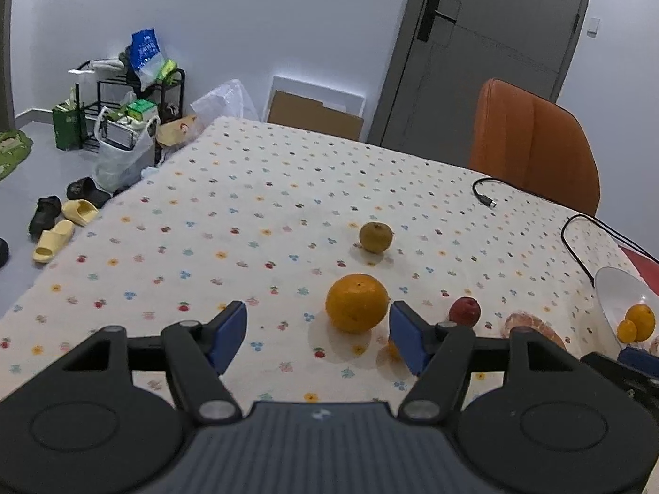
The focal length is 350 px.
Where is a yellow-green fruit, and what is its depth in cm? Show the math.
Pixel: (377, 236)
Edge pixels: (359, 234), (392, 240)
Size in pixels = sqrt((392 - 359)**2 + (240 - 234)**2) = 34 px
Real size ~ 2.8 cm
Depth = focal length * real size / size in pixels = 350 * 2.8 / 34 = 28.8 cm
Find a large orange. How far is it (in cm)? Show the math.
Pixel: (356, 300)
Edge pixels: (329, 316), (385, 288)
Size in pixels = sqrt((385 - 329)**2 + (316 - 288)**2) = 63 px
Real size ~ 3.9 cm
Depth = focal length * real size / size in pixels = 350 * 3.9 / 63 = 21.7 cm
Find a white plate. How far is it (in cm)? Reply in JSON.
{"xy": [617, 289], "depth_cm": 29.4}
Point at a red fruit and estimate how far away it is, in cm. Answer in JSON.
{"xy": [465, 310], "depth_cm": 23.7}
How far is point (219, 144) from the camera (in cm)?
40.5
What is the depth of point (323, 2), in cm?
137.7
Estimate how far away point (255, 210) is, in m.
0.308
